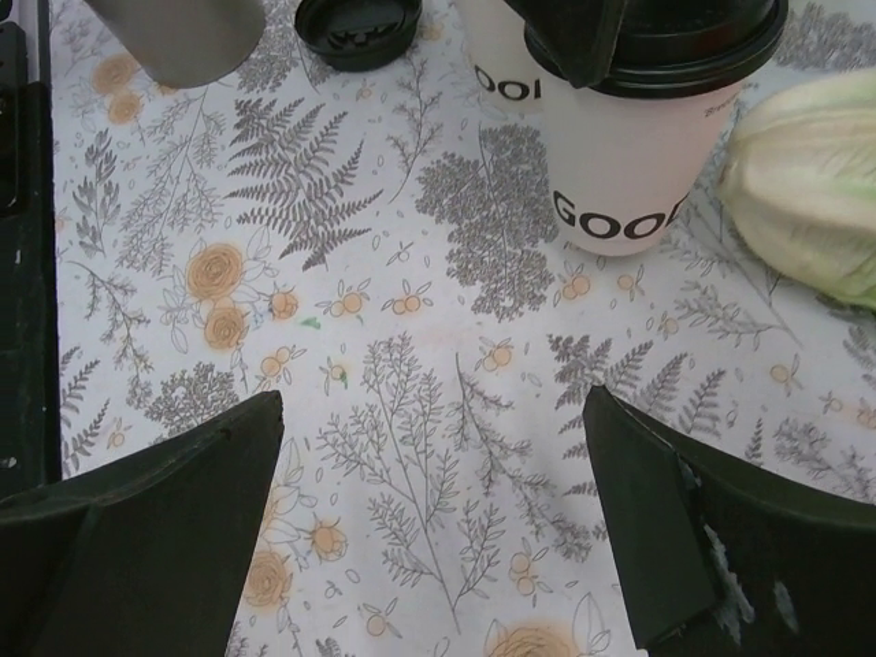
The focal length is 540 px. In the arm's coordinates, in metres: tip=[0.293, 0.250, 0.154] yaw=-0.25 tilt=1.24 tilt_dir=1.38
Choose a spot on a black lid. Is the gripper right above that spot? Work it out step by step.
Black lid: pixel (357, 34)
Where the gripper would land: (479, 466)
Offset right in the image ≈ -0.077 m
Offset up in the image ≈ 0.294 m
Image right, in the arm's axes = (cos(yaw), sin(yaw)) = (cos(-0.25), sin(-0.25)) = (0.969, -0.247)
Image up, in the arm's axes = (-sin(yaw), cos(yaw)) = (0.247, 0.969)
Move = offset right · image right + offset up · image up = -0.077 · (0.969, -0.247) + 0.294 · (0.247, 0.969) = (-0.002, 0.304) m
New position = tip + move = (0.293, 0.250) + (-0.002, 0.304) = (0.291, 0.554) m
Length of the move = √((-0.002)² + 0.304²) = 0.304 m
Lined up (within 0.02 m)? 0.304 ≥ 0.02, so no
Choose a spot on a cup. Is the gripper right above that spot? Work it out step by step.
Cup: pixel (507, 71)
Where the gripper would land: (479, 466)
Offset right in the image ≈ 0.024 m
Offset up in the image ≈ 0.216 m
Image right, in the arm's axes = (cos(yaw), sin(yaw)) = (cos(-0.25), sin(-0.25)) = (0.969, -0.247)
Image up, in the arm's axes = (-sin(yaw), cos(yaw)) = (0.247, 0.969)
Move = offset right · image right + offset up · image up = 0.024 · (0.969, -0.247) + 0.216 · (0.247, 0.969) = (0.077, 0.203) m
New position = tip + move = (0.293, 0.250) + (0.077, 0.203) = (0.370, 0.453) m
Length of the move = √(0.077² + 0.203²) = 0.217 m
Lined up (within 0.02 m)? 0.217 ≥ 0.02, so no
